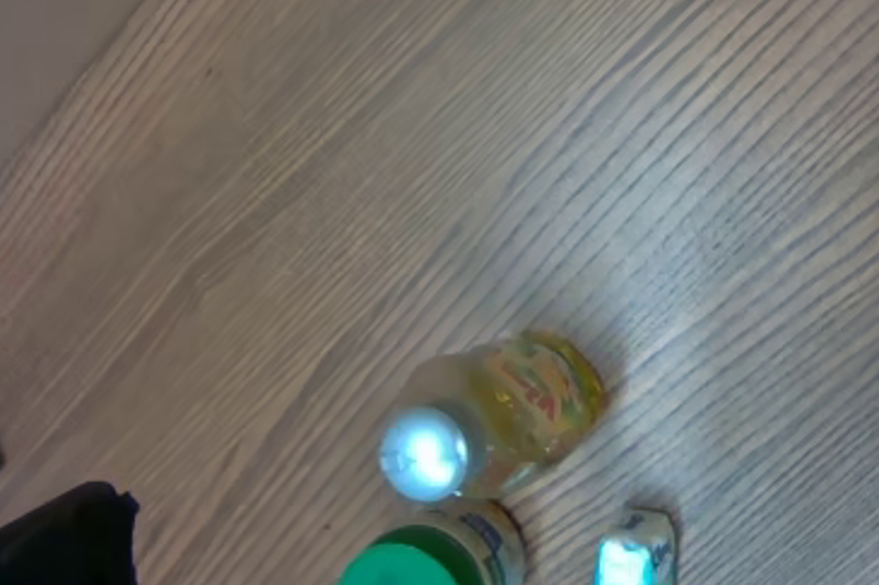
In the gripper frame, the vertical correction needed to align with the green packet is 20 cm down.
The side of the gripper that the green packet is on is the right.
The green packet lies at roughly 34 cm from the camera.
